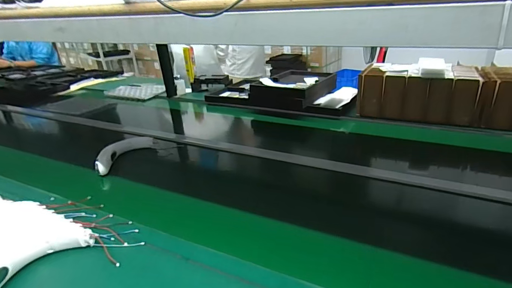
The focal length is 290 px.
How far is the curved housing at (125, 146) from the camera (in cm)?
98.1
